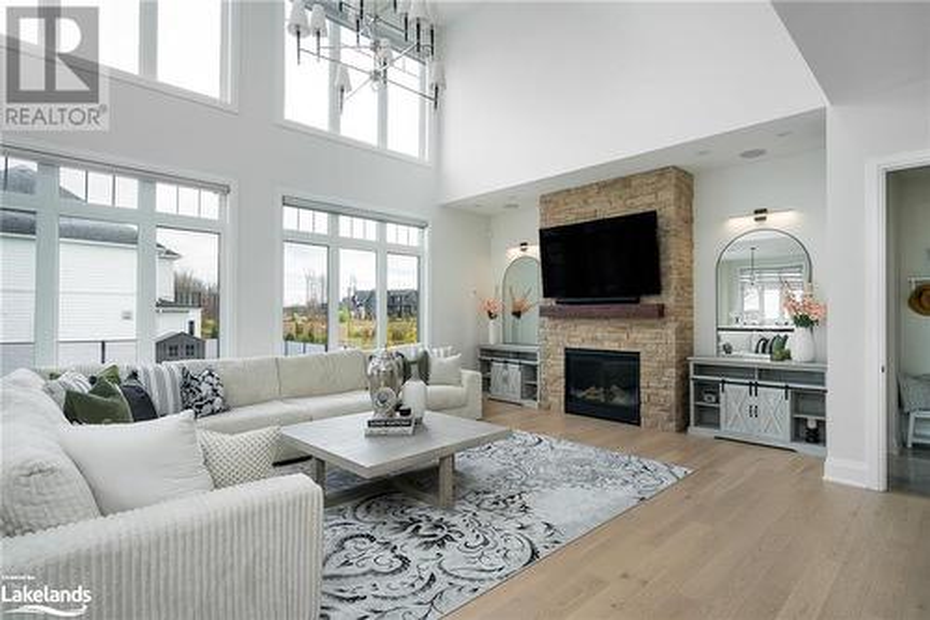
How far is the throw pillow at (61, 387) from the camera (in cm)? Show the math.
Edges: (52, 399), (85, 375)
Physical size: about 22.2 cm
Size in the image = sqrt((85 - 52)^2 + (399 - 375)^2) = 41 px
Focal length: about 470 px
Distance = focal length * physical size / size in the image = 470 * 22.2 / 41 = 254.5 cm
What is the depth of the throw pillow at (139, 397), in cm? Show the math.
Edges: (130, 378), (147, 420)
Physical size: about 30.2 cm
Size in the image = sqrt((147 - 130)^2 + (420 - 378)^2) = 45 px
Distance = focal length * physical size / size in the image = 470 * 30.2 / 45 = 315.4 cm
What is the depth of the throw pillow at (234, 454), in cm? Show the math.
Edges: (201, 447), (278, 447)
Physical size: about 33.7 cm
Size in the image = 278 - 201 = 77 px
Distance = focal length * physical size / size in the image = 470 * 33.7 / 77 = 205.7 cm
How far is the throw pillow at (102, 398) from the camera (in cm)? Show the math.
Edges: (62, 405), (129, 405)
Physical size: about 34.3 cm
Size in the image = 129 - 62 = 67 px
Distance = focal length * physical size / size in the image = 470 * 34.3 / 67 = 240.6 cm
